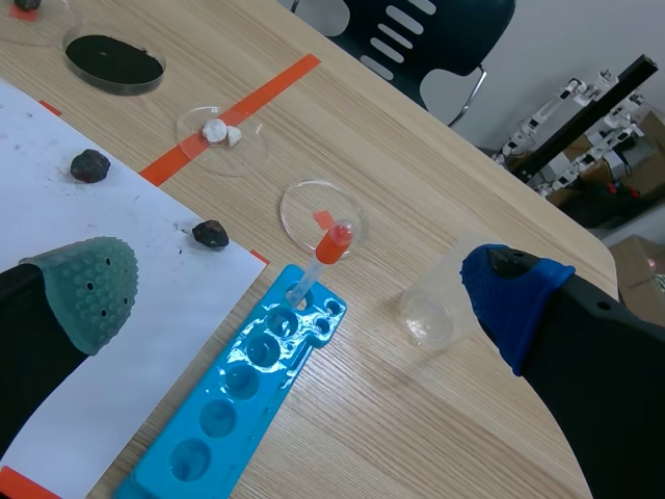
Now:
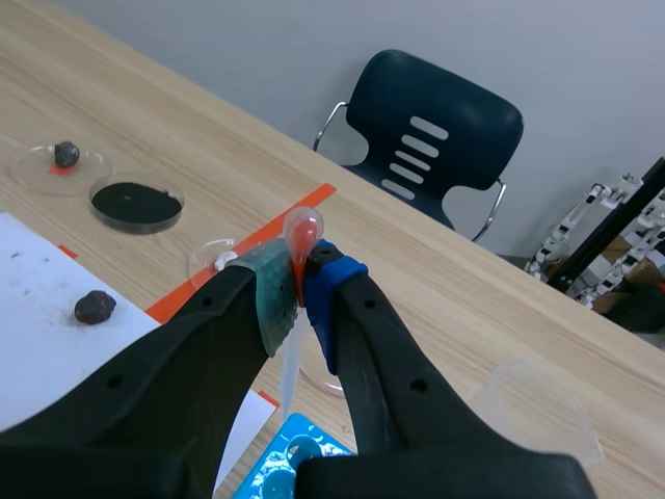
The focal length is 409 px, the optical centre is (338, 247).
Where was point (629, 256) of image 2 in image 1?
[588, 155]
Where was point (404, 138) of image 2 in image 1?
[389, 10]
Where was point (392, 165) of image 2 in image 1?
[373, 40]
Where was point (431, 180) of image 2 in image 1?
[412, 60]
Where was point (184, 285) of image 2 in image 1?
[174, 150]
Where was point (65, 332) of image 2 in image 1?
[65, 188]
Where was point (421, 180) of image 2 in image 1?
[401, 59]
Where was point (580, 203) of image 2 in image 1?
[554, 97]
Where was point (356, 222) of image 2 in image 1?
[339, 99]
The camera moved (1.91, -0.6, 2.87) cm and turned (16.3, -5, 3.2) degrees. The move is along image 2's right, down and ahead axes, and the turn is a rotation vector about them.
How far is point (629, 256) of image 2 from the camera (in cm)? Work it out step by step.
In image 1: (588, 155)
Lens distortion: small
Corrected for the turn = (588, 155) rotated by (-16.3, 5, -3.2) degrees = (629, 256)
Parallax in x = 629 − 629 = 0 px, too small to triangulate
Depth ≈ 159.5 cm
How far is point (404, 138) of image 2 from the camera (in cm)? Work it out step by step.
In image 1: (389, 10)
Lens distortion: small
Corrected for the turn = (389, 10) rotated by (-16.3, 5, -3.2) degrees = (409, 142)
Parallax in x = 409 − 404 = 5 px, too small to triangulate
Depth ≈ 111.2 cm
